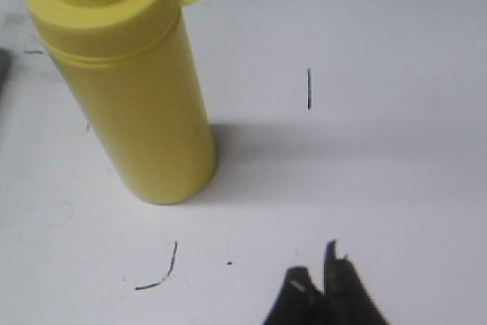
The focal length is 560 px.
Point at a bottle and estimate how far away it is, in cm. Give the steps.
Pixel: (104, 5)
Opposite edges: (62, 73), (182, 21)
Apparent size = √((182 − 62)² + (73 − 21)²) = 131 px
True size ≈ 5.9 cm
Depth = focal length × true size ÷ apparent size = 560 × 5.9 ÷ 131 = 25.2 cm
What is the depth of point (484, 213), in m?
0.372
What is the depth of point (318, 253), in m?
0.356
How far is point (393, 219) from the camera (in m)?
0.369
